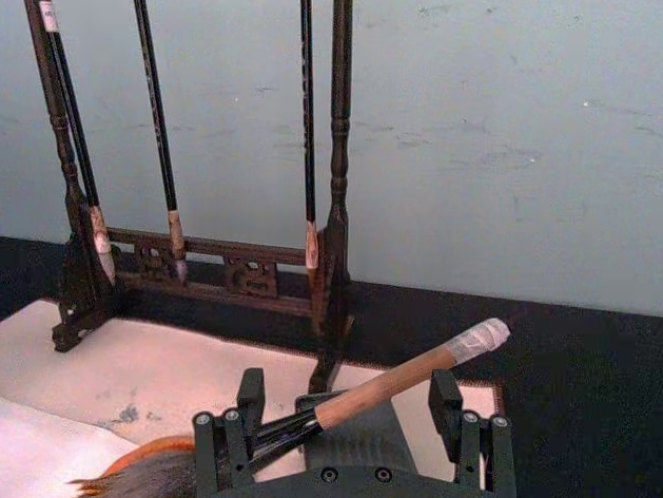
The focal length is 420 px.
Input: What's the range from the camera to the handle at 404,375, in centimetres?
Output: 22.9 centimetres or so.
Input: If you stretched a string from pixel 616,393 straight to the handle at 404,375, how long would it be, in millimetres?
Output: I get 212 millimetres.
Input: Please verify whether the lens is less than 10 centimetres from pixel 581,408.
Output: no
